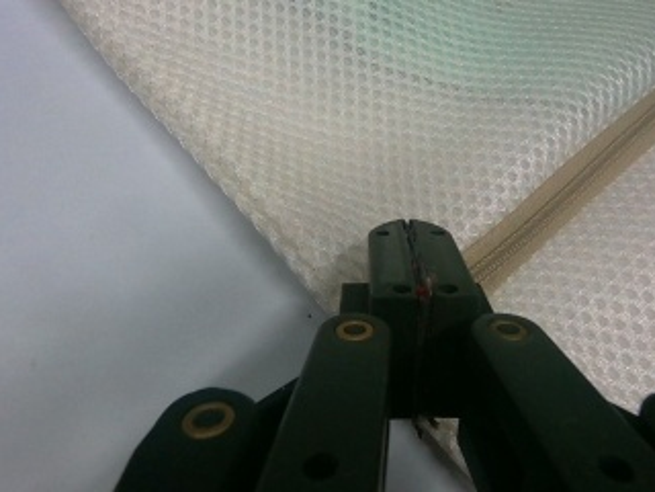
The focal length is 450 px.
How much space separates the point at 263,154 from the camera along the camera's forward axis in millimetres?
116

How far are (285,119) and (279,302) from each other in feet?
0.158

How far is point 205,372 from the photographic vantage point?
0.343ft

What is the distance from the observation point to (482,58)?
5.70 inches

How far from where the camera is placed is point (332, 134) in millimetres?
120

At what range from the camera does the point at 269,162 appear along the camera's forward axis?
0.113 m

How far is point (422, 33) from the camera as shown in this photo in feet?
0.476

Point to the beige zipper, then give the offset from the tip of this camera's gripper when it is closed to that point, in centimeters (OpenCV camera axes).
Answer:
[586, 179], offset (5.4, -2.1, 0.9)

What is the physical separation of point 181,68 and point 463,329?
110 millimetres

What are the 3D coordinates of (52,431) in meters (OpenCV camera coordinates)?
(-0.058, 0.039, 0.098)

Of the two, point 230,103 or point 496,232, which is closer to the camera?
point 496,232

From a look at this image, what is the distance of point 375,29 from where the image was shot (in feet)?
0.467

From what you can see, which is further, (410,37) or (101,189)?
(410,37)

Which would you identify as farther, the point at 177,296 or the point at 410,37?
the point at 410,37

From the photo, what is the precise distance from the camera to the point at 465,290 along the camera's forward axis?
0.074 meters

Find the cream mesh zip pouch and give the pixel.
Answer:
[422,113]

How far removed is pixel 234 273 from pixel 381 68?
3.06 inches

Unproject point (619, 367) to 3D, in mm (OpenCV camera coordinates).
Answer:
(65, 27, 94)

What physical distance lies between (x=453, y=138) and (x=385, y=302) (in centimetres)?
7.6
